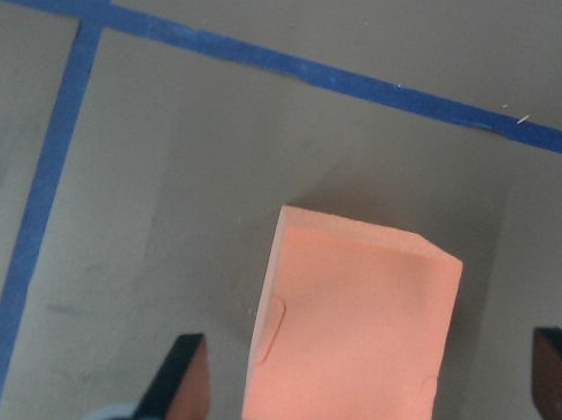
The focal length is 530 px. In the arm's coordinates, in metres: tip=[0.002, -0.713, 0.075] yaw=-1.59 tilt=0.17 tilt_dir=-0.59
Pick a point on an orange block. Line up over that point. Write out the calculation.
Orange block: pixel (359, 297)
Spot straight below the gripper: (363, 338)
Error right in the image ≈ -0.001 m
Error up in the image ≈ 0.013 m
Image right, in the arm's axes = (cos(yaw), sin(yaw)) = (cos(-1.59), sin(-1.59)) = (-0.019, -1.000)
Image up, in the arm's axes = (-sin(yaw), cos(yaw)) = (1.000, -0.019)
Move = error right · image right + error up · image up = -0.001 · (-0.019, -1.000) + 0.013 · (1.000, -0.019) = (0.013, 0.001) m
New position = tip + move = (0.002, -0.713) + (0.013, 0.001) = (0.015, -0.712) m
Distance to move = √(0.013² + 0.001²) = 0.013 m
Lined up before the move (within 0.02 m)? 0.013 < 0.02, so yes
